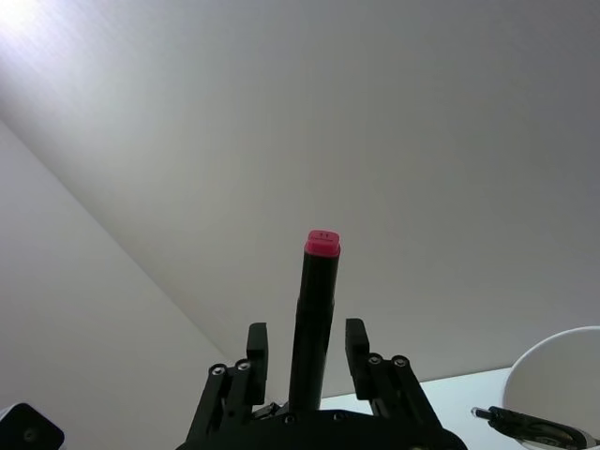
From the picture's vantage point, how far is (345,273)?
1.641 feet

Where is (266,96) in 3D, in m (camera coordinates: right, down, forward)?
(-0.034, -0.143, 0.408)

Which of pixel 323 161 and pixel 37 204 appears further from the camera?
pixel 37 204

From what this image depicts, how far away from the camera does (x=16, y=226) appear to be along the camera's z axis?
79.2 centimetres

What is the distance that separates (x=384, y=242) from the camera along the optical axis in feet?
1.41

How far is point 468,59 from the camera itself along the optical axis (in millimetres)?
280

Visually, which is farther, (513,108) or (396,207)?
(396,207)

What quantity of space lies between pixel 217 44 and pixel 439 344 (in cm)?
45.1

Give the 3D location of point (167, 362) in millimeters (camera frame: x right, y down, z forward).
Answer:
(-299, 315, 846)

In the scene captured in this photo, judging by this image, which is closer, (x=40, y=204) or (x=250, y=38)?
(x=250, y=38)

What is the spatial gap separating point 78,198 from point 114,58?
1.693 feet

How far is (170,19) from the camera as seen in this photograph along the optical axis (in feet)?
1.38

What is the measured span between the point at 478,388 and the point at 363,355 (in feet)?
1.23

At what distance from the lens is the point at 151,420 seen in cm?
79.3

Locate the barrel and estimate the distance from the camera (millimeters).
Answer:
(314,320), 159 millimeters

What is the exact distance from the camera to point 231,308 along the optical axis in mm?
750

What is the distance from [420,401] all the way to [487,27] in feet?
0.86

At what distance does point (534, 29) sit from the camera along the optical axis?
0.25 meters
